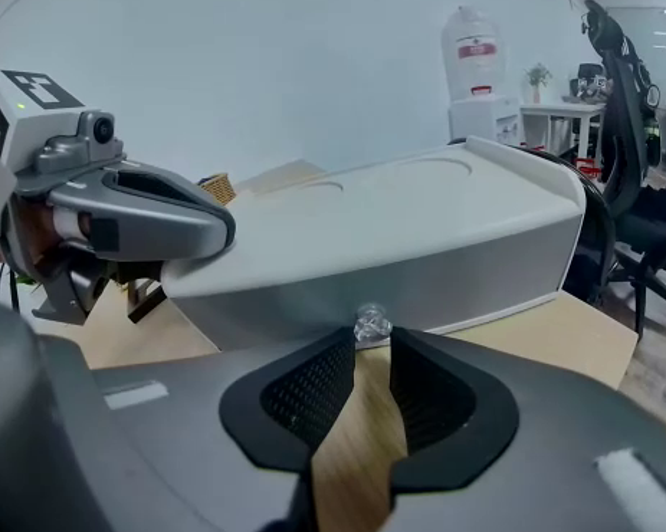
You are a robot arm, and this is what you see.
Compute the depth of the dispenser in camera coordinates. Not visible? Then just say absent.
Depth: 616 millimeters.
